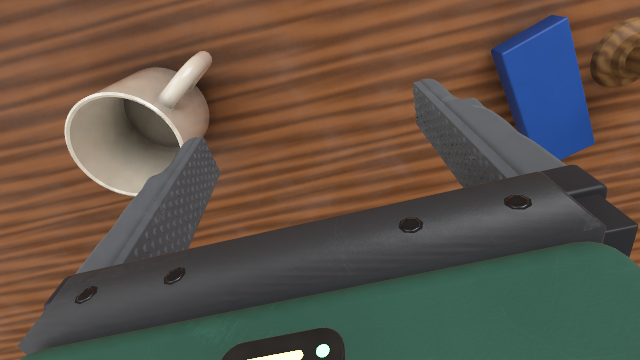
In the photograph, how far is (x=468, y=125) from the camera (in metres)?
0.120

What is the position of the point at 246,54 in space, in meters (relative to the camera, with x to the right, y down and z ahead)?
(-0.058, -0.100, 0.276)

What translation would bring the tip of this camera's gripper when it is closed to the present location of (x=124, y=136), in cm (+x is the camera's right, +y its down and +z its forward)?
(-15.5, -0.9, 9.9)

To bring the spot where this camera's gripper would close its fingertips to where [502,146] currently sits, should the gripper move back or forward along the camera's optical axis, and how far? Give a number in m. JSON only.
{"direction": "back", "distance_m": 0.081}

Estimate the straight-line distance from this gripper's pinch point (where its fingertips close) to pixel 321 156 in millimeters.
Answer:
141

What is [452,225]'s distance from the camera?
2.60 inches

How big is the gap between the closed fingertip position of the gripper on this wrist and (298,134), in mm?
130

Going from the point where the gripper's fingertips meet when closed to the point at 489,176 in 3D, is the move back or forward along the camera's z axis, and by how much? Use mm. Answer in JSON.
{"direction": "back", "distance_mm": 83}

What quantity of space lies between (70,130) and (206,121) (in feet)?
0.307

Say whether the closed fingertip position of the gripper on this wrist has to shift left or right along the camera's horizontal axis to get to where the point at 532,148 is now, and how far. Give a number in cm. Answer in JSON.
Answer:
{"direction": "right", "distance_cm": 6.5}

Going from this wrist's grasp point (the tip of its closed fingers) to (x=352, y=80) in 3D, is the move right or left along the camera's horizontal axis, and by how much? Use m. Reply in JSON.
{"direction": "right", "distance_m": 0.032}

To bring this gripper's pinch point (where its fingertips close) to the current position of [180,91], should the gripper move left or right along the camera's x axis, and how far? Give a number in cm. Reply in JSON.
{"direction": "left", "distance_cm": 8.4}

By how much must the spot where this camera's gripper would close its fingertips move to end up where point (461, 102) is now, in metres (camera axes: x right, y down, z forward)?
(0.061, -0.004, -0.048)

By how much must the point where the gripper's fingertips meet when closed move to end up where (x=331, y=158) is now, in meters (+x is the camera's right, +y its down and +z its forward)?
(0.016, 0.006, 0.142)

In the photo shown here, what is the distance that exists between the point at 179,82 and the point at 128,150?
0.098m

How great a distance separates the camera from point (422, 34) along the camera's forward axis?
272 millimetres

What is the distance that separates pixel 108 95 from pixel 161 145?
9.9 cm

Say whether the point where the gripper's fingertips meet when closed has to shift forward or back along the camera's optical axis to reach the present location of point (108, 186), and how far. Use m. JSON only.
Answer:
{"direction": "forward", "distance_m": 0.059}

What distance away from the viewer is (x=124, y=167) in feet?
0.868

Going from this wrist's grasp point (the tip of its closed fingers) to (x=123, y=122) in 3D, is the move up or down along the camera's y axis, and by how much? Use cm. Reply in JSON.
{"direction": "up", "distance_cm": 2.1}
